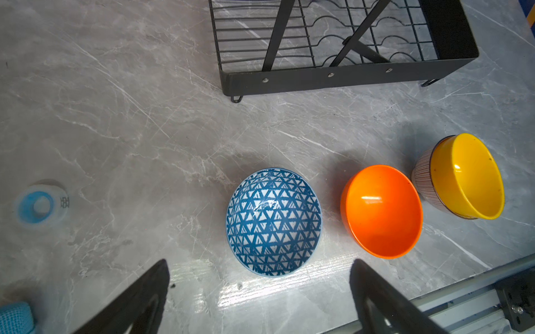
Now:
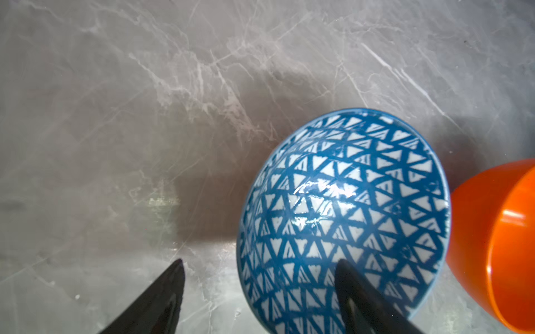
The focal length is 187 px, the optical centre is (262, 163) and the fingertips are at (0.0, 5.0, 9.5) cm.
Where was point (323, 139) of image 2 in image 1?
[261, 181]
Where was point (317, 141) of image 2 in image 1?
[258, 183]
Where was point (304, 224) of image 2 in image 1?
[265, 225]
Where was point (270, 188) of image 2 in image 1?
[242, 209]
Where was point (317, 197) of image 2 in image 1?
[269, 210]
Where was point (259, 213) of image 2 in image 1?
[238, 222]
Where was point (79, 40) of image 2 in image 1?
[152, 163]
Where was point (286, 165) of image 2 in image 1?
[248, 196]
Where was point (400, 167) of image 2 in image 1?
[297, 186]
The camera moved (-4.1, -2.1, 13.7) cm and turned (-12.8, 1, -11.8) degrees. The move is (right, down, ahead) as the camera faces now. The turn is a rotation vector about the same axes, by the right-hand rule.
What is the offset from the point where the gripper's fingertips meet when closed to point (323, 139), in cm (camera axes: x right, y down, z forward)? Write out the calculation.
In image 1: (261, 181)
Lens distortion: small
With the camera's turn undone = (261, 181) rotated by (12.8, -1, 11.8) degrees = (258, 138)
Shift in x = 258 - 323 = -65 px
Pixels from centre = 258 - 262 = -4 px
Depth = (focal length * move right - pixels from centre * move ahead) / shift = (187 * (-4.1) - (-4) * 13.7) / (-65) = (-766.7 - (-54.8)) / (-65) = -711.9 / (-65) = 11.0 cm
Right of the camera = (x - centre x) * depth / focal length = (323 - 262) * 11.0 / 187 = 3.6 cm
Down from the camera = (y - centre y) * depth / focal length = (139 - 163) * 11.0 / 187 = -1.4 cm
From the fingertips = (right, down, depth) - fingertips = (3.6, -1.4, 11.0) - (0.0, 5.0, 9.5) = (3.6, -6.4, 1.5) cm
Between the fingers? no
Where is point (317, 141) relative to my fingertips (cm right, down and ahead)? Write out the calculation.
In image 1: (258, 183)
Lens distortion: small
With the camera's turn undone = (258, 183) rotated by (12.8, -1, 11.8) degrees = (255, 140)
Shift in x = 255 - 317 = -62 px
Pixels from centre = 255 - 262 = -7 px
Depth = (focal length * move right - pixels from centre * move ahead) / shift = (187 * (-4.1) - (-7) * 13.7) / (-62) = (-766.7 - (-95.9)) / (-62) = -670.8 / (-62) = 10.8 cm
Right of the camera = (x - centre x) * depth / focal length = (317 - 262) * 10.8 / 187 = 3.2 cm
Down from the camera = (y - centre y) * depth / focal length = (141 - 163) * 10.8 / 187 = -1.3 cm
From the fingertips = (right, down, depth) - fingertips = (3.2, -1.3, 10.8) - (0.0, 5.0, 9.5) = (3.2, -6.3, 1.3) cm
Between the fingers? no
